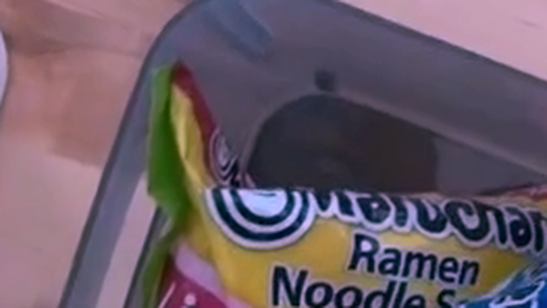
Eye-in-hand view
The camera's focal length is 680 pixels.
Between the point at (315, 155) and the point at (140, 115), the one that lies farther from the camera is the point at (315, 155).
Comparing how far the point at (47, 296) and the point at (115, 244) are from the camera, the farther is the point at (47, 296).
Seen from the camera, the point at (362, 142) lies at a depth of 21 cm.
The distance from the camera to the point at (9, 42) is 23 cm.
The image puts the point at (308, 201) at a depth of 14 cm.
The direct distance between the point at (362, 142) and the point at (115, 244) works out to 9 cm.
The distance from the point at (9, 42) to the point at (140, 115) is 11 cm.
